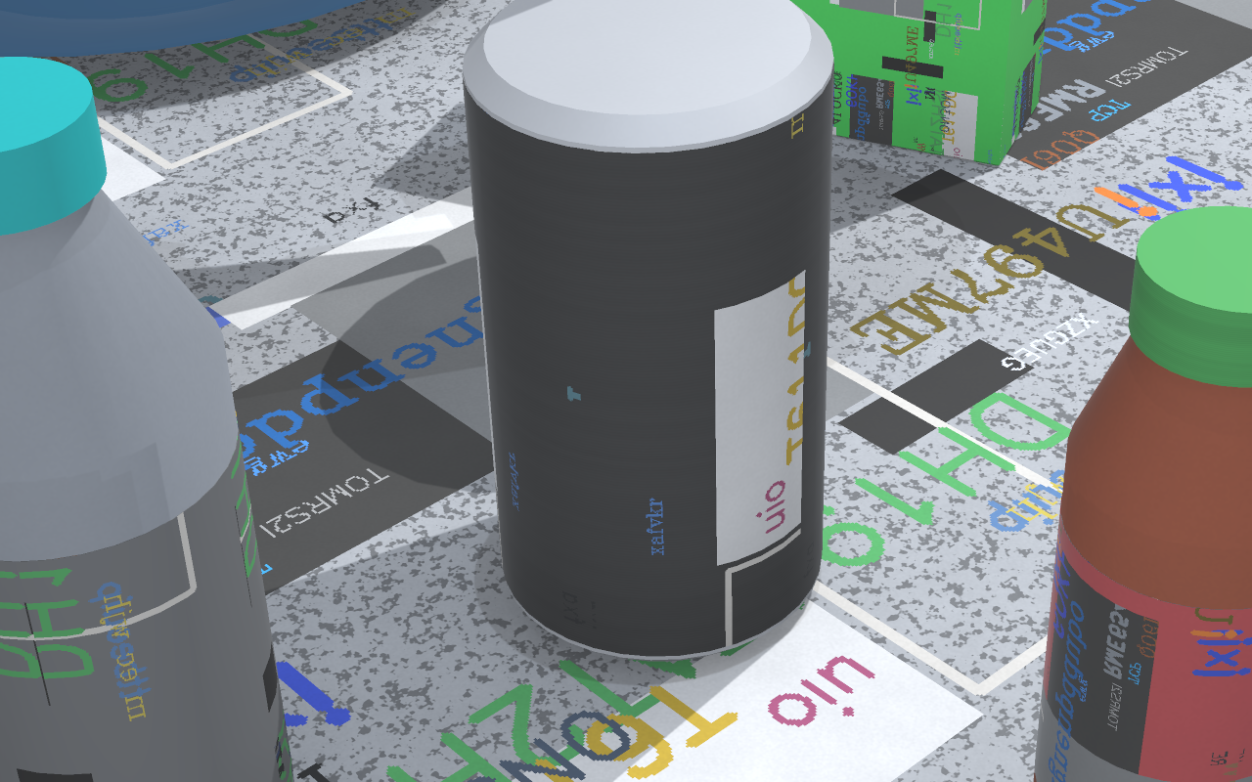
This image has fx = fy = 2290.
(1) Am I right that the spot at pixel [1199, 448] is closer to the camera than the can at [654, 313], or not? True or false?
Solution: true
(2) From this vantage point, how far off is the spot at pixel [1115, 596]?
Solution: 0.357 meters
(3) What's the z-distance of the spot at pixel [96, 77] from the camera?
Solution: 0.664 meters
(4) Estimate how far from the lens the spot at pixel [641, 204] is.
Solution: 0.387 meters
(5) i need the depth for the spot at pixel [874, 115]
Solution: 0.613 meters
(6) Camera distance of the spot at pixel [34, 357]?
Solution: 0.329 meters
